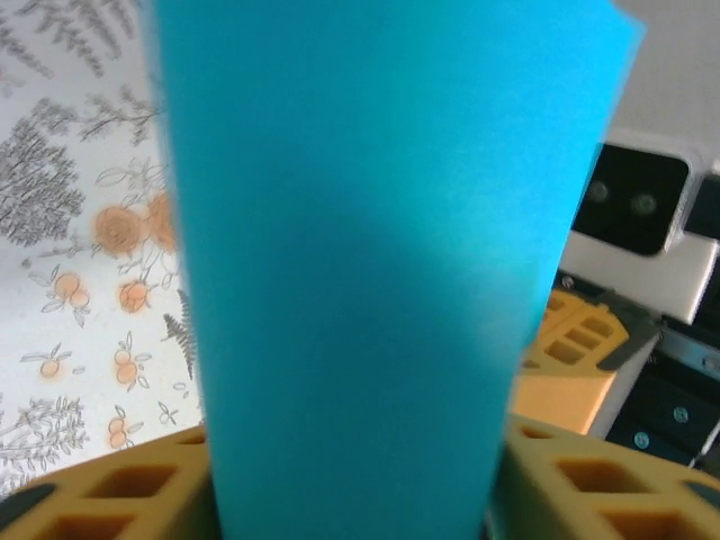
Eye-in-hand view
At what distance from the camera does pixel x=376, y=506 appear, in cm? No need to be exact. 6 cm.
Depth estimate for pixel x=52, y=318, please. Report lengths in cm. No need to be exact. 22 cm.
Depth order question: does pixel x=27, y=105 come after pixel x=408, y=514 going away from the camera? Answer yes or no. Yes.
